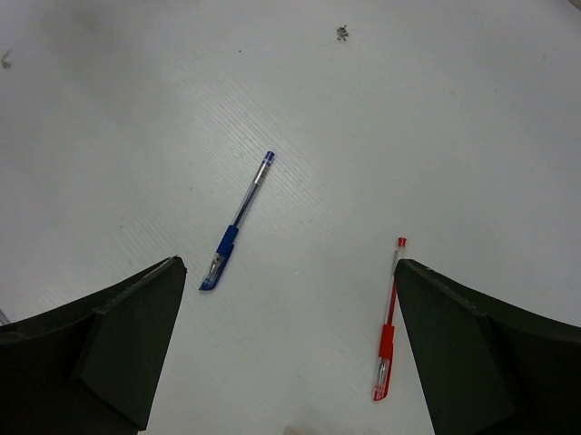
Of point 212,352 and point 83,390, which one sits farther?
point 212,352

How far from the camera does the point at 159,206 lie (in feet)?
1.111

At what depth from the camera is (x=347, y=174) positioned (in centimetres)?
36.1

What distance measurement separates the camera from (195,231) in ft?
1.101

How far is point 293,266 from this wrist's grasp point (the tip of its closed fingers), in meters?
0.188

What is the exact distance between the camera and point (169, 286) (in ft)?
0.438

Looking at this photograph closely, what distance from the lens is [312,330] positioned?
323 mm

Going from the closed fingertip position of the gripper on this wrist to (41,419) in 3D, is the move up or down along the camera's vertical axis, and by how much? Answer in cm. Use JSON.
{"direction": "down", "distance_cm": 1.9}

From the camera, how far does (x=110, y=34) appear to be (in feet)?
1.240

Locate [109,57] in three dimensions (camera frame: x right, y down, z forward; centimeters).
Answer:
(-18.7, -16.7, 37.2)

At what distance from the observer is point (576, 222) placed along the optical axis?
14.48 inches

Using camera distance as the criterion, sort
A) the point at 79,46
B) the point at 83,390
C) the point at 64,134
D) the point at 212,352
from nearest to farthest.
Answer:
1. the point at 83,390
2. the point at 212,352
3. the point at 64,134
4. the point at 79,46

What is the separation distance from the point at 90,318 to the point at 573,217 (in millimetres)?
449

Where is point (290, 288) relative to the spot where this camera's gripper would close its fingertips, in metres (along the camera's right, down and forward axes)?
(0.003, 0.046, 0.181)

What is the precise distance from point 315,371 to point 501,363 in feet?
0.866

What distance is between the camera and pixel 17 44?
367 mm

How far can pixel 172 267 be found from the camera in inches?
5.44

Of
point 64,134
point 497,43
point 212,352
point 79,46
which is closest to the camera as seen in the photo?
point 212,352

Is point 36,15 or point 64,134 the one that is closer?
point 64,134

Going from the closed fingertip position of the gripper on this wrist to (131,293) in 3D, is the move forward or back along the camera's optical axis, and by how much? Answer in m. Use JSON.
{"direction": "back", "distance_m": 0.047}

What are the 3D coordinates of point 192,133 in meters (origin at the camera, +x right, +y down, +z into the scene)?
(-0.096, -0.083, 0.358)

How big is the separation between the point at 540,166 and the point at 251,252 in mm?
322

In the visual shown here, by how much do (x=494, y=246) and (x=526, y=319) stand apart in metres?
0.313

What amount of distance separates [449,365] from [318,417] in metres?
0.247

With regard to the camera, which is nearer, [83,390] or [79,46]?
[83,390]

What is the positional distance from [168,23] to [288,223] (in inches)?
10.14

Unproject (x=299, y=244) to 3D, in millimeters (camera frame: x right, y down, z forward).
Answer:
(11, 27, 340)
